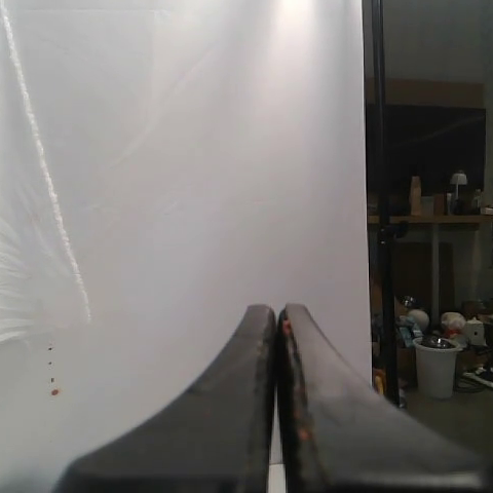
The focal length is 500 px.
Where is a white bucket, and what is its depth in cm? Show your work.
Position in the image: (437, 364)
Edges: (434, 397), (437, 348)
Span in pixels = sqrt((437 - 434)^2 + (397 - 348)^2) = 49 px
Physical span: about 28.3 cm
Depth = focal length * physical span / span in pixels = 500 * 28.3 / 49 = 288.8 cm
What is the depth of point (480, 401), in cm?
282.1
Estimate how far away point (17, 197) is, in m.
0.63
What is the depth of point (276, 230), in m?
0.71
